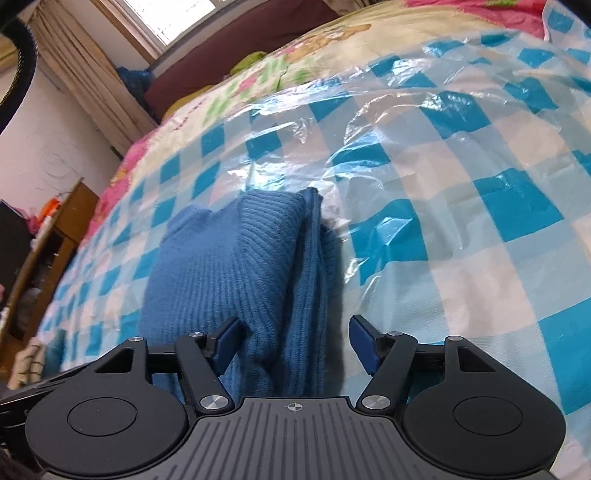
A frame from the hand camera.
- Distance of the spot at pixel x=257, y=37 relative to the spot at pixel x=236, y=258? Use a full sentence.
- The 3D distance between the spot at pixel x=236, y=258 and the spot at pixel x=257, y=37 comes to 2.000 metres.
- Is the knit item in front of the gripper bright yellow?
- No, it is blue.
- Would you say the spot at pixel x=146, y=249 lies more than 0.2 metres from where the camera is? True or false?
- true
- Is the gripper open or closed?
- Open
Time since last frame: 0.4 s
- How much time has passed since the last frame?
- 0.4 s have passed since the last frame.
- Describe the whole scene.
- A black gripper reaches over a bed covered with a shiny blue-and-white checkered plastic sheet. A folded blue ribbed knit item stands on the sheet in front of it. Behind are colorful bedding, a curtain, a window and a wooden piece of furniture.
